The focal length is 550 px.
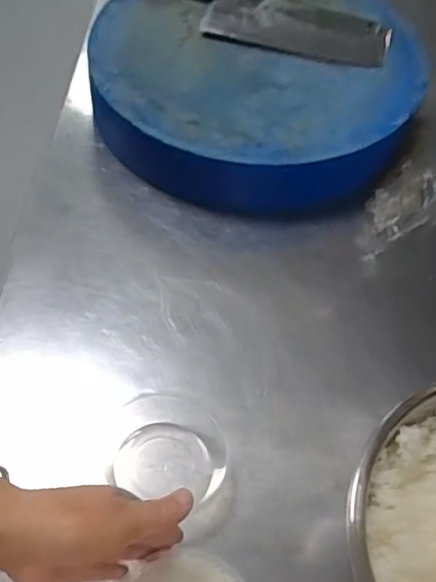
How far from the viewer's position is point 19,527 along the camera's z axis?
0.30 metres

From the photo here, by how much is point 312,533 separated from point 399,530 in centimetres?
10.9

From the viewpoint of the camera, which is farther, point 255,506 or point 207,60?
point 207,60

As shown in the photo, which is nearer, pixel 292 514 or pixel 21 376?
pixel 292 514

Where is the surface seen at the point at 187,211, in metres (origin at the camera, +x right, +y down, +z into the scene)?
(-0.042, -0.096, 0.746)

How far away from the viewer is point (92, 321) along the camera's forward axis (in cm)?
62.3

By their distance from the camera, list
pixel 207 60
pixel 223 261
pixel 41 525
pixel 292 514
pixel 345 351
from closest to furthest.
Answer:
pixel 41 525 → pixel 292 514 → pixel 345 351 → pixel 223 261 → pixel 207 60

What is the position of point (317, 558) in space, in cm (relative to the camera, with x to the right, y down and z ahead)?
(8.9, 23.8, 46.8)

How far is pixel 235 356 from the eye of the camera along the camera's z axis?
607 mm

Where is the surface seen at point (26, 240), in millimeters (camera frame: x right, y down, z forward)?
(-240, -60, 696)

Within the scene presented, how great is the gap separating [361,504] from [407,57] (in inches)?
24.52

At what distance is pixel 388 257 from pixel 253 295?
163 mm

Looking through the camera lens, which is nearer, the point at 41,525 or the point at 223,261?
the point at 41,525

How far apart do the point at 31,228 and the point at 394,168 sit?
467 millimetres

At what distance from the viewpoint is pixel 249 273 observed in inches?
27.31

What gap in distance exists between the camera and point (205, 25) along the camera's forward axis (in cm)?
82.4

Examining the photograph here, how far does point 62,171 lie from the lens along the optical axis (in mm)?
790

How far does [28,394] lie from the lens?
21.96 inches

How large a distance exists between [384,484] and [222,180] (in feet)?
1.41

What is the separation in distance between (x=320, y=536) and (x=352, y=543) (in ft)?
0.26

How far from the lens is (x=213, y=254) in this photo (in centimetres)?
70.5

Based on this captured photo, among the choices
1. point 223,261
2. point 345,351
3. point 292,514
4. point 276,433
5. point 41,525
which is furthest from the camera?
point 223,261

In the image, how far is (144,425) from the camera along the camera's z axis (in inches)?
21.49
